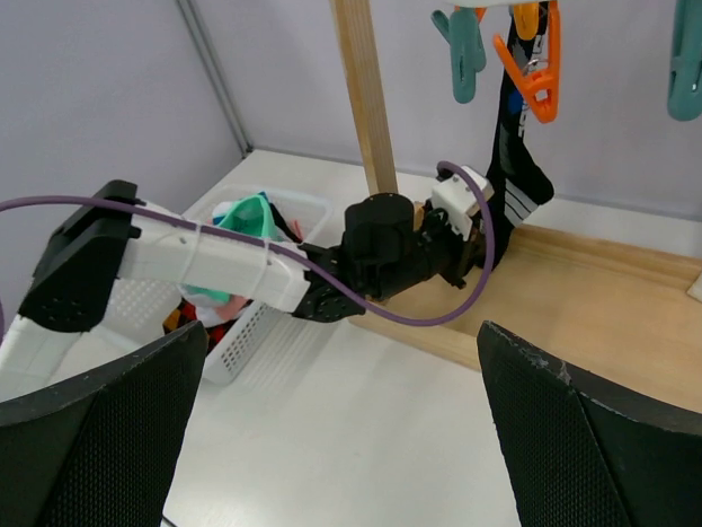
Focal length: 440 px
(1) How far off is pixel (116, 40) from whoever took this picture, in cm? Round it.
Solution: Roughly 83 centimeters.
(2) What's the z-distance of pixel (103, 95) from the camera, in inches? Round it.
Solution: It's roughly 33 inches from the lens.
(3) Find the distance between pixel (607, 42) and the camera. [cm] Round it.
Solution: 59 centimeters from the camera.
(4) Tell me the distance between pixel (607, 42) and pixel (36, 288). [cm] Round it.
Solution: I'd say 72 centimeters.
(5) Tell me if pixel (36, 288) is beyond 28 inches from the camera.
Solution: no
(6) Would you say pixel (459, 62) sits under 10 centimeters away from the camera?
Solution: no
